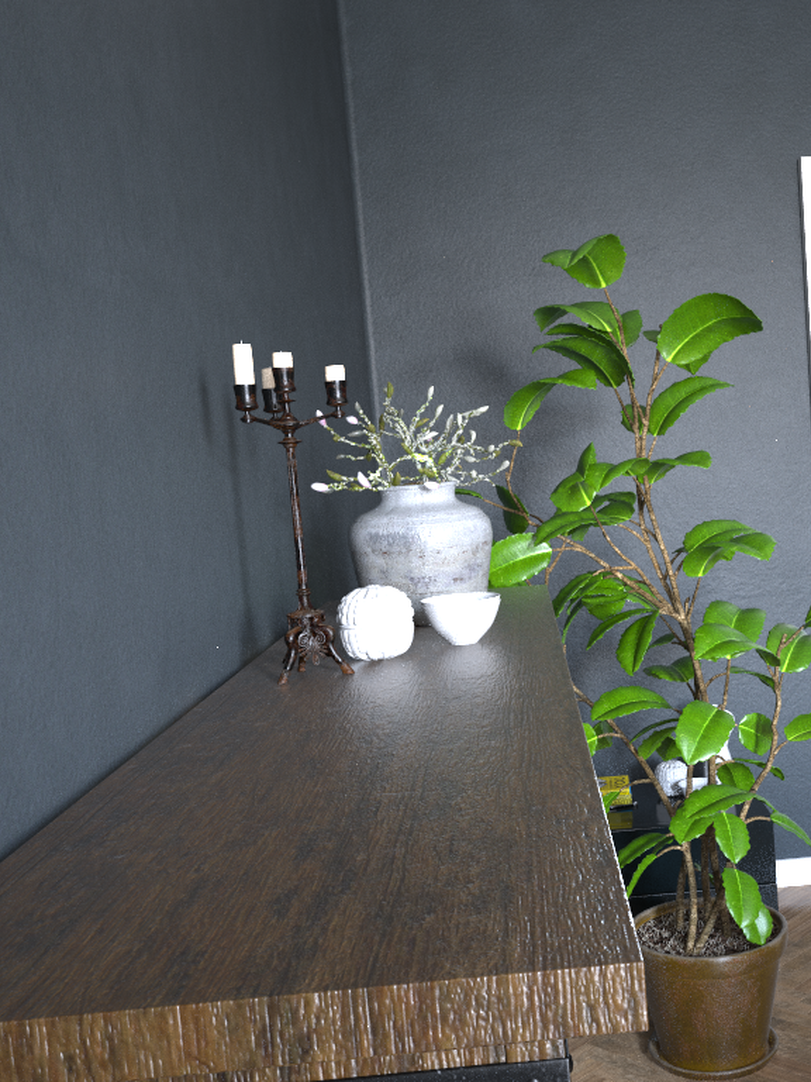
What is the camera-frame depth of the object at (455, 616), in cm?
179.9
